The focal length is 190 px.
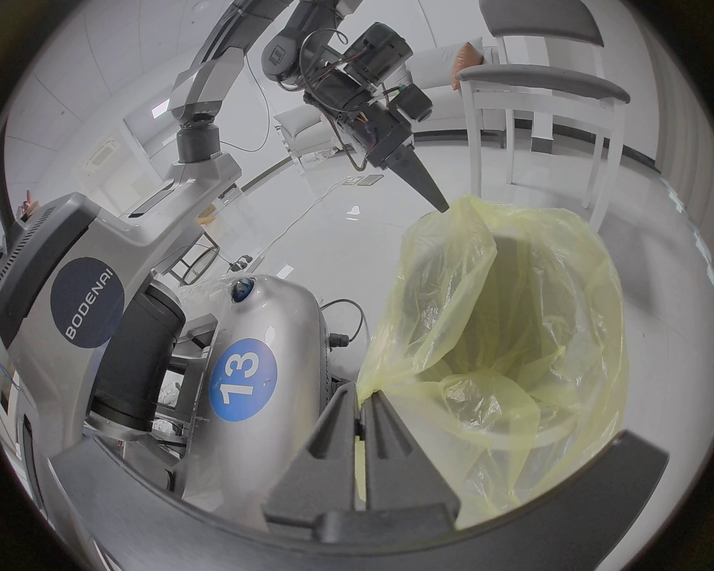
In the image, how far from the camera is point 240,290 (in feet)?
0.86

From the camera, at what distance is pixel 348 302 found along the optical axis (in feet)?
1.76

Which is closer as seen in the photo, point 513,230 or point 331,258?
point 513,230

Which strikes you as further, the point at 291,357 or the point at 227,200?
the point at 227,200

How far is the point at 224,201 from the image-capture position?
296.5 centimetres

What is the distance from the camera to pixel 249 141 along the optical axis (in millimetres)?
2503

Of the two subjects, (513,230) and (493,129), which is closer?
(513,230)

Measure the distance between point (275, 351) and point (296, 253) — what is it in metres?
0.67

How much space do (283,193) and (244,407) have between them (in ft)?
6.08

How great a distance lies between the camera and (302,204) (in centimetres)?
120.8

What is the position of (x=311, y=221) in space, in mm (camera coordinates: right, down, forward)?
(-238, -336, 969)

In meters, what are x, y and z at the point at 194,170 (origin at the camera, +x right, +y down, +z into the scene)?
(-0.275, -0.194, 0.233)

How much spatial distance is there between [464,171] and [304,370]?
3.561 ft

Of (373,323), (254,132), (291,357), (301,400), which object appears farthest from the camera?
(254,132)

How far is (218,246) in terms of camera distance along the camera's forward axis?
1.35m

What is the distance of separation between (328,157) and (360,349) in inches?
95.88

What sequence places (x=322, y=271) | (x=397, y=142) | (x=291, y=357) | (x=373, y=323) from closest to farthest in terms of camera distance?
(x=397, y=142) < (x=291, y=357) < (x=373, y=323) < (x=322, y=271)

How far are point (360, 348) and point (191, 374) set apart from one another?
1.190 ft

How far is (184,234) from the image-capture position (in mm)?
1027

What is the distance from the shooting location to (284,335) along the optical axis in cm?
21.8

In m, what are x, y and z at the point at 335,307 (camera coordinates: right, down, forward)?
(-0.061, 0.063, 0.542)

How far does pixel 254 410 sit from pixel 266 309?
127 millimetres

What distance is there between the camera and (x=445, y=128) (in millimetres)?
1025
